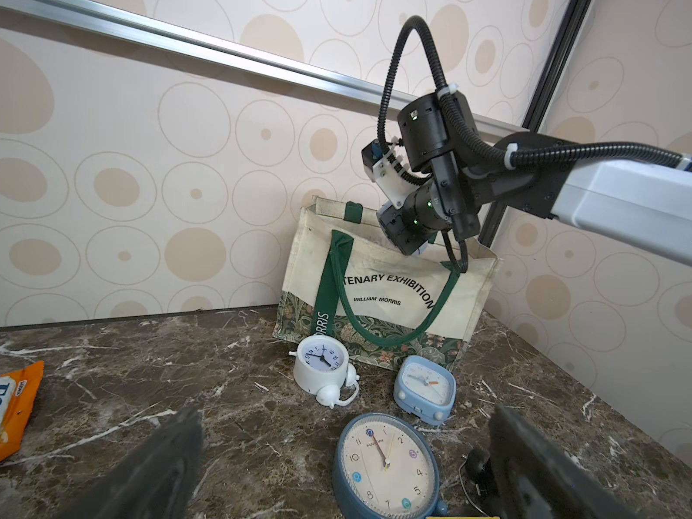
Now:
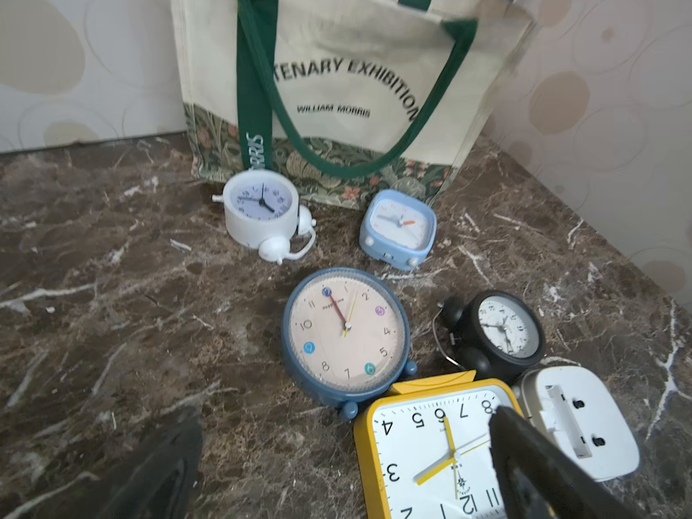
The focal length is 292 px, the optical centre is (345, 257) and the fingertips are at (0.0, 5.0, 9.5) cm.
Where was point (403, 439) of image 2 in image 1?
out of view
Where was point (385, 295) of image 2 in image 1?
[417, 441]
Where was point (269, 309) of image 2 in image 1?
[322, 446]
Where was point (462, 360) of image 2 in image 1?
[488, 510]
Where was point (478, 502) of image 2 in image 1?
out of view
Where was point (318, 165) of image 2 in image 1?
[363, 334]
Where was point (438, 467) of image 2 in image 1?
out of view
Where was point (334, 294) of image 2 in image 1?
[375, 435]
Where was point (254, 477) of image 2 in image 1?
out of view
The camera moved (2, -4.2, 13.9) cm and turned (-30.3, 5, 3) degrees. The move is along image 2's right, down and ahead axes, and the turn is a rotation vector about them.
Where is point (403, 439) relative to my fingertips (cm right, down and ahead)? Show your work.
In image 1: out of view, so can't triangulate
Estimated depth ≈ 23.8 cm
Right of the camera ≈ 4.8 cm
Down from the camera ≈ 13.9 cm
From the fingertips = (right, down, depth) − fingertips = (4.8, 13.9, 23.8) − (0.0, 5.0, 9.5) = (4.8, 8.9, 14.3) cm
Would closing now pinch that exact spot? no
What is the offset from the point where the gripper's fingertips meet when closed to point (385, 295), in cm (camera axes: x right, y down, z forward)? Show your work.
In image 1: (417, 441)
Lens distortion: small, but non-square pixels can throw off triangulation
Estimated depth ≈ 30.7 cm
Right of the camera ≈ 4.2 cm
Down from the camera ≈ 3.7 cm
From the fingertips = (right, down, depth) − fingertips = (4.2, 3.7, 30.7) − (0.0, 5.0, 9.5) = (4.2, -1.3, 21.2) cm
Would closing now pinch that exact spot? no
